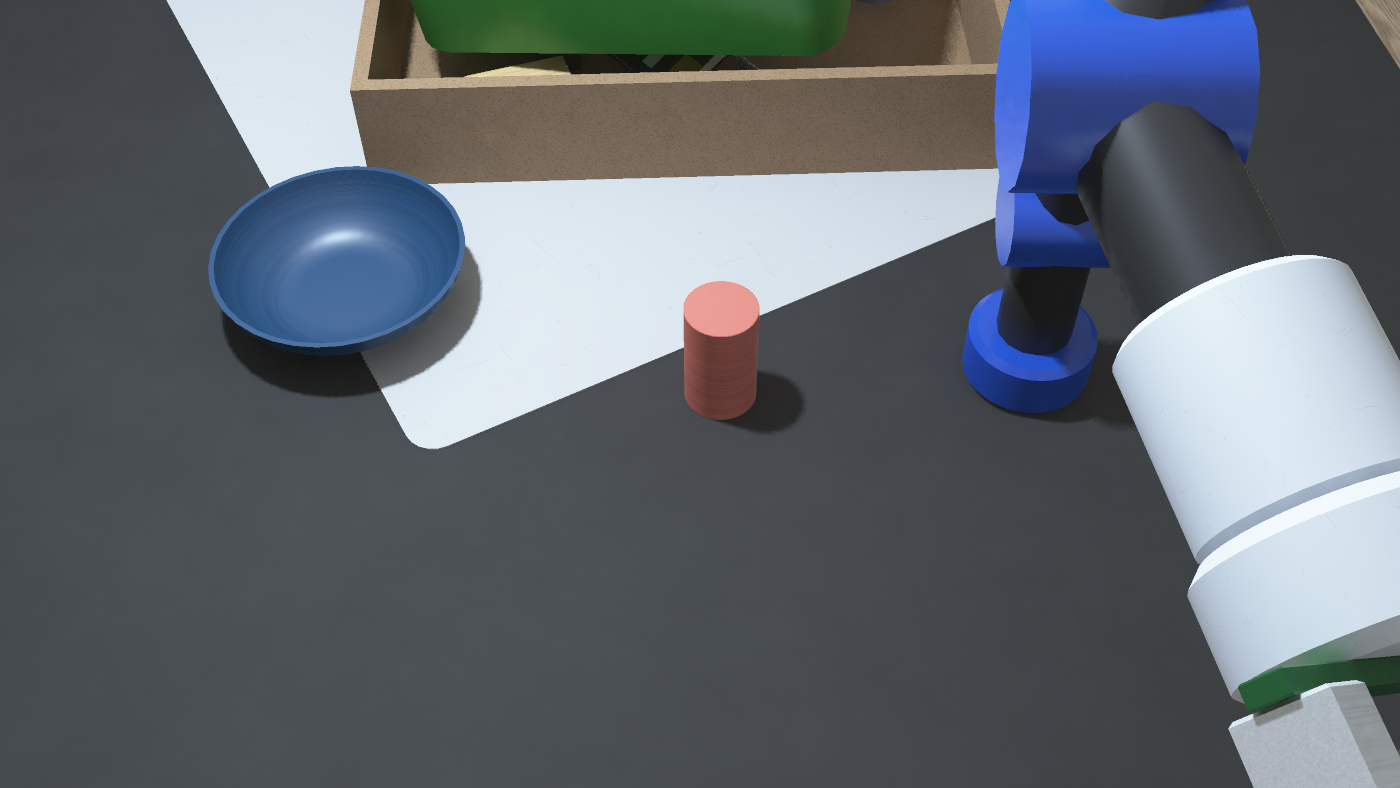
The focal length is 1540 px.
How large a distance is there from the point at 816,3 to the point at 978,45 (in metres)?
0.159

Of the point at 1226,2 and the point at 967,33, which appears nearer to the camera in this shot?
the point at 1226,2

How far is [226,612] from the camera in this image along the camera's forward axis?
76.2 centimetres

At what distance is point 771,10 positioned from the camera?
899mm

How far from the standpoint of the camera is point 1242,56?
0.389 metres

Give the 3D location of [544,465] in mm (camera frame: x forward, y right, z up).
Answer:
(819, -83, -38)

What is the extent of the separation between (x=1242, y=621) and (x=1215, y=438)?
42mm

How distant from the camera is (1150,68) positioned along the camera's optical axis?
389 mm

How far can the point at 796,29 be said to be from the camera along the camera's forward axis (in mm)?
908

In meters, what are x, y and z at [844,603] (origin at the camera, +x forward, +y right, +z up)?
(0.764, 0.072, -0.104)

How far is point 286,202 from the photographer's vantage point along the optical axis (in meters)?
0.909

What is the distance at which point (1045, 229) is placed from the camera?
29.35 inches

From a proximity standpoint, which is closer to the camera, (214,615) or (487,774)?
(487,774)

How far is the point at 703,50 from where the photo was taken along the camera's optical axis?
93.5cm

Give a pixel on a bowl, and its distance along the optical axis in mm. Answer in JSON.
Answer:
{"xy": [337, 260], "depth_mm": 910}

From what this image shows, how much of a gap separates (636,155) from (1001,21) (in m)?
0.238

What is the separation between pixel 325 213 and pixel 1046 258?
0.428 m

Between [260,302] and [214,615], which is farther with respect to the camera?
[260,302]
